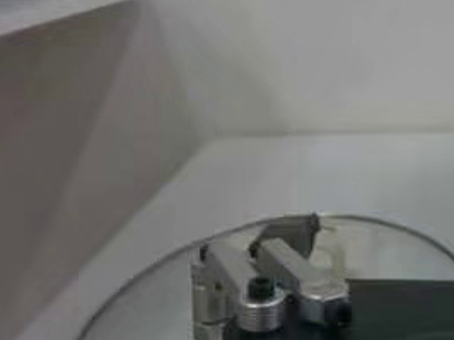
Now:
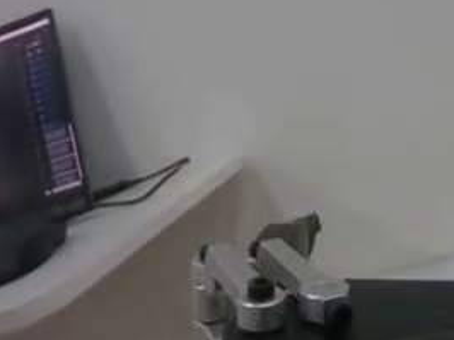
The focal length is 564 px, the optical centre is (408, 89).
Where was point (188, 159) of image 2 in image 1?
out of view
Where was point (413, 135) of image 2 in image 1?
[316, 9]
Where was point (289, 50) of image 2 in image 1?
out of view
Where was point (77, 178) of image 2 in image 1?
out of view
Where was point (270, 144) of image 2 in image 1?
out of view
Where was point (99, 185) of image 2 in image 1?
out of view
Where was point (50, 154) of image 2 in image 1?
out of view
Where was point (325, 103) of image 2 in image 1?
out of view
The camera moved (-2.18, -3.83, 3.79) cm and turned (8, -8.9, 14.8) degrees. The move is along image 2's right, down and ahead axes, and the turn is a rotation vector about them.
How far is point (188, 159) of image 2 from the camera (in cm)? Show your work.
Match in image 1: out of view, so can't triangulate
Depth by eye ≈ 72.7 cm
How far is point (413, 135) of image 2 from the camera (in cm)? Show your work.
Match in image 1: (316, 9)
Lens distortion: small
With the camera's turn undone = (316, 9) rotated by (-8, 8.9, -14.8) degrees = (397, 103)
Shift in y = 103 - 135 = -32 px
Pixels from centre = 103 - 89 = 14 px
Depth = (focal length * move down - pixels from centre * move ahead) / shift = (564 * (-3.83) - 14 * 3.79) / (-32) = (-2160.12 - 53.06) / (-32) = -2213.18 / (-32) = 69.2 cm
